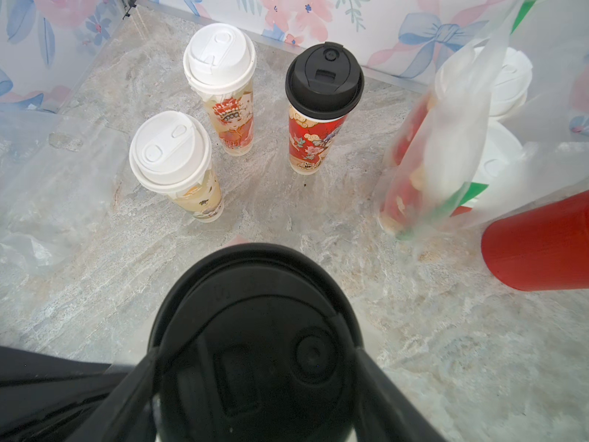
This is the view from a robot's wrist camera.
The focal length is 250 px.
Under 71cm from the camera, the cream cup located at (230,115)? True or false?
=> True
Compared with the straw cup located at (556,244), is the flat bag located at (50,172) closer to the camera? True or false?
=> False
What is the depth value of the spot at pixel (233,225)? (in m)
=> 0.413m
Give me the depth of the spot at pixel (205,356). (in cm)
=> 8.6cm
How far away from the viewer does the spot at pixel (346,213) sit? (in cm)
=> 43.9cm
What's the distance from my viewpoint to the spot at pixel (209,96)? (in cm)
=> 29.2cm
